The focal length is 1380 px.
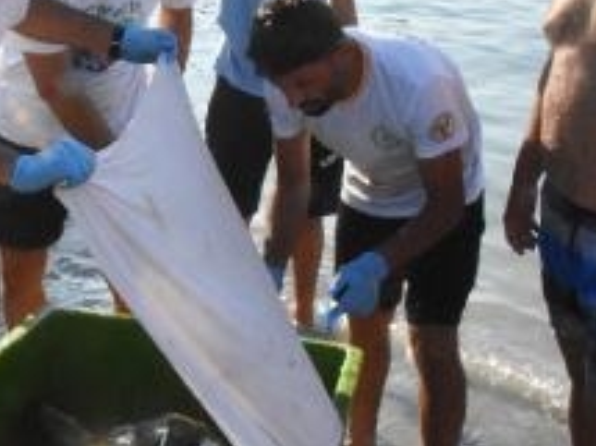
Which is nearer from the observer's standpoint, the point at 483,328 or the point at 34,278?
the point at 34,278

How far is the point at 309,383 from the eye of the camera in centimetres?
328

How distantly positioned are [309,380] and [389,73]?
0.88m

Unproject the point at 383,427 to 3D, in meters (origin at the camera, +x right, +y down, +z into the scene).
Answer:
(0.33, 0.81, 5.55)

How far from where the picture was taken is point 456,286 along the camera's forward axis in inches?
156

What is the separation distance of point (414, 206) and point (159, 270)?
1.10m

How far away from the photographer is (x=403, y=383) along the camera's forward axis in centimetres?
595

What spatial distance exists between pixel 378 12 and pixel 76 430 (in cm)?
1203

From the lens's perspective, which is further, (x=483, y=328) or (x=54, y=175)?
(x=483, y=328)

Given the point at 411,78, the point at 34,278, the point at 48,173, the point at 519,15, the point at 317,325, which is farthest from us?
the point at 519,15

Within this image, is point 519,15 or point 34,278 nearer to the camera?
point 34,278

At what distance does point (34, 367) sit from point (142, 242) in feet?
3.19

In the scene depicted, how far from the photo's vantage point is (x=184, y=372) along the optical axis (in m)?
3.11

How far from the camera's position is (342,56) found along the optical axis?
3550mm

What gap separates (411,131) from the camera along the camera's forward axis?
3.69 metres

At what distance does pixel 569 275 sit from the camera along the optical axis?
367cm

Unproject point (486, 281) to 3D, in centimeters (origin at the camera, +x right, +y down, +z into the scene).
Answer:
(94, 29, 720)

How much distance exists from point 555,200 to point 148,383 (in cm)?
125

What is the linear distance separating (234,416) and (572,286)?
1.03 metres

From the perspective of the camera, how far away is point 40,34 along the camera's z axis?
3825mm

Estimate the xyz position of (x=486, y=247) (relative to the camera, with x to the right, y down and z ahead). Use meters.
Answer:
(0.99, 0.13, 7.60)

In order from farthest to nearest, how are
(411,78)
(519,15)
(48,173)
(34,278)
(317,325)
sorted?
1. (519,15)
2. (317,325)
3. (34,278)
4. (411,78)
5. (48,173)

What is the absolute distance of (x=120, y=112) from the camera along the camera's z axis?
4.39 meters
